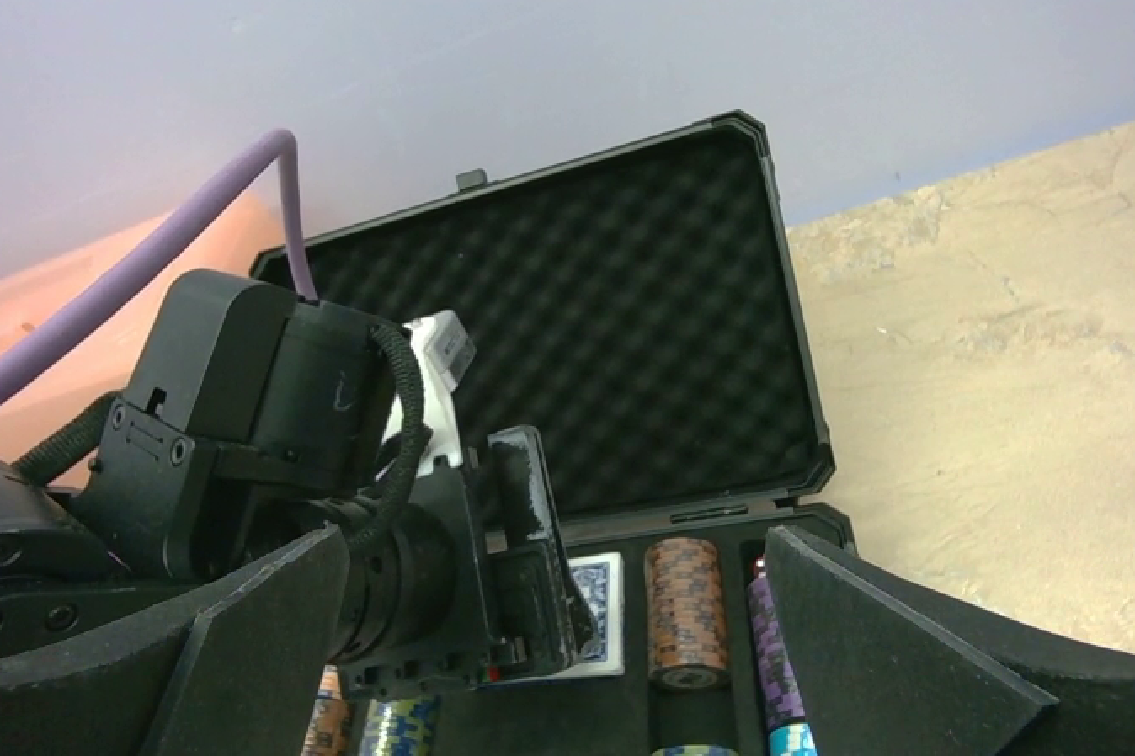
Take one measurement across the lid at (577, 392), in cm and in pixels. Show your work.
Actual size ≈ 20.6 cm
Edges: (532, 174), (603, 514)
Size in the image = sqrt((603 - 532)^2 + (514 - 174)^2) = 347 px
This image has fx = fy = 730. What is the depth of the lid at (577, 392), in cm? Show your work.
Distance = focal length * actual size / size in the image = 730 * 20.6 / 347 = 43.3 cm
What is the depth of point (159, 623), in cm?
8.8
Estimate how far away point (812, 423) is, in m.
0.397
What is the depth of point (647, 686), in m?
0.354
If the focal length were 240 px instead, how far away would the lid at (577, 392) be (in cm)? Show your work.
Distance = focal length * actual size / size in the image = 240 * 20.6 / 347 = 14.2 cm
